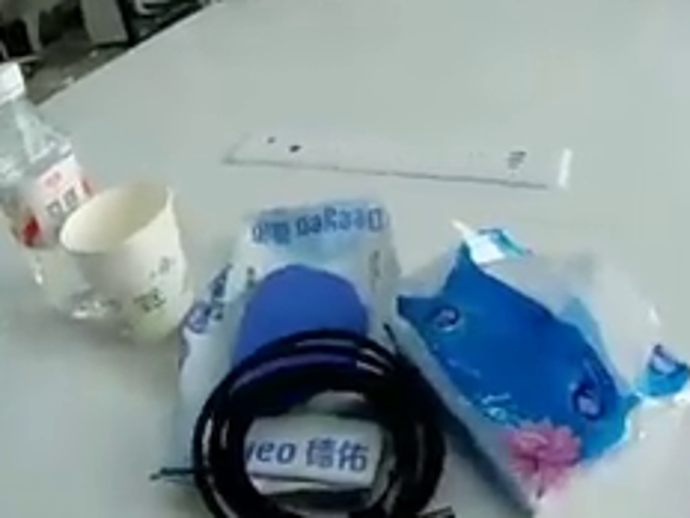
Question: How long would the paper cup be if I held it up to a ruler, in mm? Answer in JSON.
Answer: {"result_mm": 102}

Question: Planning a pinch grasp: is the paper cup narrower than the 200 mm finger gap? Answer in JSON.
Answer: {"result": true}

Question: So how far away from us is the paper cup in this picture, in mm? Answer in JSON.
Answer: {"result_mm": 366}

